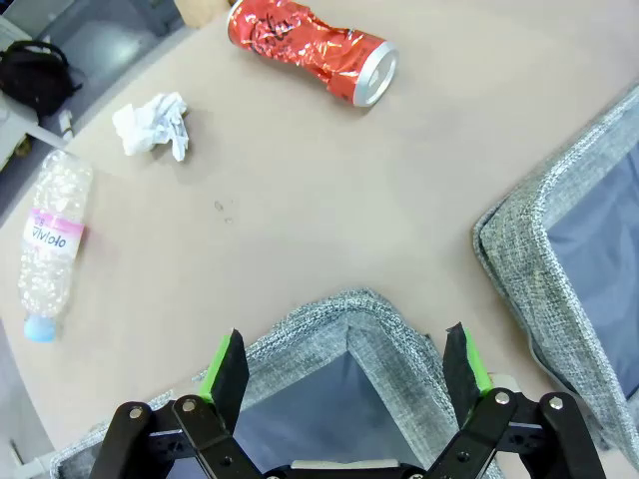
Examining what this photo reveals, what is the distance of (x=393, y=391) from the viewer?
0.22m

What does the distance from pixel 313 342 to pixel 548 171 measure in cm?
16.8

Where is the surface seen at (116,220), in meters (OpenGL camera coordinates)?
(-0.179, 0.022, -0.276)

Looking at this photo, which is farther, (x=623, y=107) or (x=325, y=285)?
(x=325, y=285)

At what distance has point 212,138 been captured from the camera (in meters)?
0.27

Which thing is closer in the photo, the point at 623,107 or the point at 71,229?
the point at 623,107

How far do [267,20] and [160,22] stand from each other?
1.61m

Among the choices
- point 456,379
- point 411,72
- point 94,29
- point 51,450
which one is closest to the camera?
point 456,379

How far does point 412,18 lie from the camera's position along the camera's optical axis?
25.4 centimetres

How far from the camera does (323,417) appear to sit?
227mm

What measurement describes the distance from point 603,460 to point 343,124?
0.35 metres

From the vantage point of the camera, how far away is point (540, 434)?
0.08 metres

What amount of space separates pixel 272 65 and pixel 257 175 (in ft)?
0.31

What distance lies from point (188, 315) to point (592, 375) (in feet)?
0.87

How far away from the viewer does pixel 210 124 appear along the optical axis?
27.0 centimetres

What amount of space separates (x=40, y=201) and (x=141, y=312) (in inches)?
5.41

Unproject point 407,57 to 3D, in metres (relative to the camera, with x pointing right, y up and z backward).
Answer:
(0.065, 0.147, -0.251)

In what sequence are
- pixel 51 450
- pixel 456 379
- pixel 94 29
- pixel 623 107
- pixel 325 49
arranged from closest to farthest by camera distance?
pixel 456 379 → pixel 623 107 → pixel 325 49 → pixel 51 450 → pixel 94 29

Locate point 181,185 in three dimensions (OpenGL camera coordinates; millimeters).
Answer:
(-113, 48, -268)

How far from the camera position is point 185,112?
0.905 feet

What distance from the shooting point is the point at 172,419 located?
0.298 feet

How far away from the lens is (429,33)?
25.0 cm

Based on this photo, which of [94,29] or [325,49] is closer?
[325,49]
